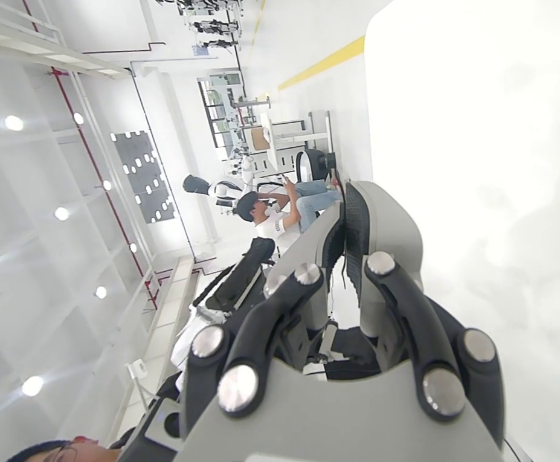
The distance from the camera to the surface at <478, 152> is 26 centimeters.
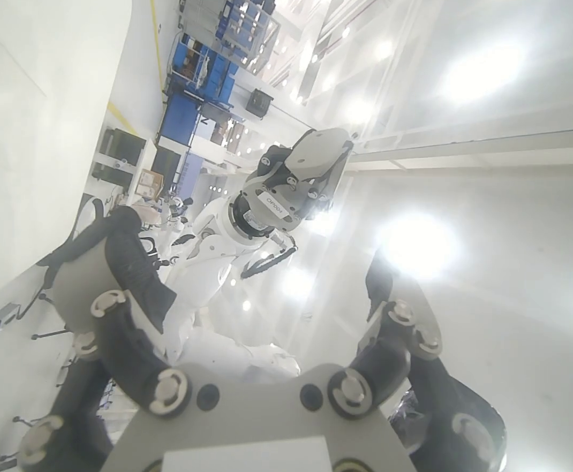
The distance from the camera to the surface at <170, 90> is 509 centimeters.
